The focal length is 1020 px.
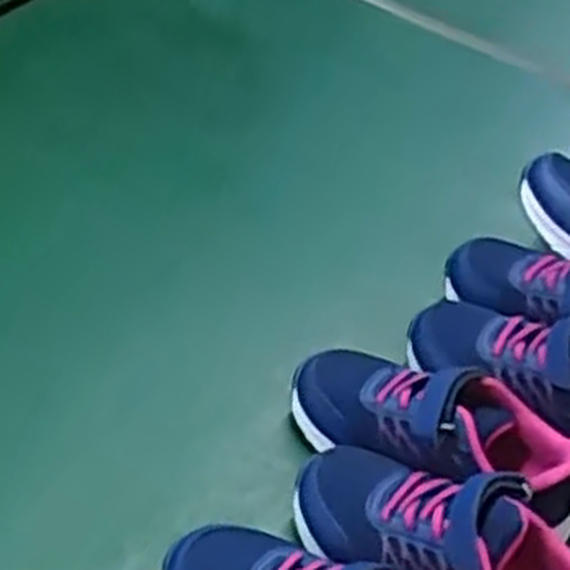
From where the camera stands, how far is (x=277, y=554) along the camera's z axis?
0.495 meters

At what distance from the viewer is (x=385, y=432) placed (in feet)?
1.856

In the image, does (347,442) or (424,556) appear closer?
(424,556)

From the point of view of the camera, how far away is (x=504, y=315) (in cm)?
64.4

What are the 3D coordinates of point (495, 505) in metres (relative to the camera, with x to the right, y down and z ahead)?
(0.102, 0.107, 0.500)

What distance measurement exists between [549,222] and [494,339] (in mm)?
111

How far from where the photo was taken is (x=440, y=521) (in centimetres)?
50.7

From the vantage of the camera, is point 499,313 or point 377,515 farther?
point 499,313

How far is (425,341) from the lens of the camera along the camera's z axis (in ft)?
2.059

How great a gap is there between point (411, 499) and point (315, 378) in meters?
0.102

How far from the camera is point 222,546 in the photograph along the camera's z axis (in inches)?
19.84

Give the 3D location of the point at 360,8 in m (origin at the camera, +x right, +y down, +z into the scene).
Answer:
(0.071, -0.263, 1.015)

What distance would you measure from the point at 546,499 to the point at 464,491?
0.172 ft

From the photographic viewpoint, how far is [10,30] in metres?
0.922

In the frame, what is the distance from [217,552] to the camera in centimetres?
50.1

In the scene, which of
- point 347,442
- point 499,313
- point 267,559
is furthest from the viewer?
point 499,313

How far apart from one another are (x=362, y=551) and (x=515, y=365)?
0.151 m

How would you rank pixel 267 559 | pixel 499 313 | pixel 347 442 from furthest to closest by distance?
pixel 499 313 > pixel 347 442 > pixel 267 559

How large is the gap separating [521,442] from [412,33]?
537 mm

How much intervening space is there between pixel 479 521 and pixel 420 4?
1.313 metres

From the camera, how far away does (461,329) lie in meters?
0.632

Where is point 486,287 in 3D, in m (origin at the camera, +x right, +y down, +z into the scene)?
(0.125, 0.002, 0.657)

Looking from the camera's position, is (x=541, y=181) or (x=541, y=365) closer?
(x=541, y=365)
